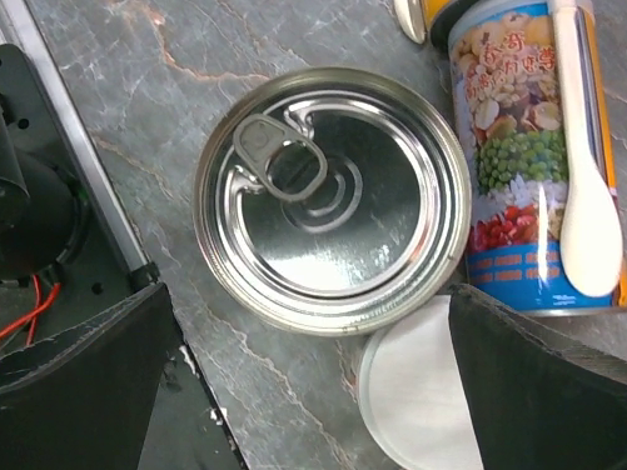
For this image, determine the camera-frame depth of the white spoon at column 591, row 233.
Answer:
18.5 cm
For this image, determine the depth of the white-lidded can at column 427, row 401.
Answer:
17.3 cm
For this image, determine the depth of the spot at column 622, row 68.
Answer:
27.5 cm
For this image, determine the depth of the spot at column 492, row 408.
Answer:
11.5 cm
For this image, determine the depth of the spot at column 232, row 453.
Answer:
24.0 cm
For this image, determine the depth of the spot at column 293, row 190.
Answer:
15.4 cm
